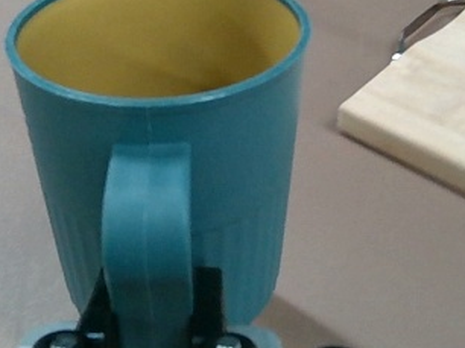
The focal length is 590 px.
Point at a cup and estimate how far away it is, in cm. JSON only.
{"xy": [158, 76], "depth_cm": 20.5}
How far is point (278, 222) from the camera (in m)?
0.176
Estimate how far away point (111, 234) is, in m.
0.119
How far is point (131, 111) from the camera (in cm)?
12.6
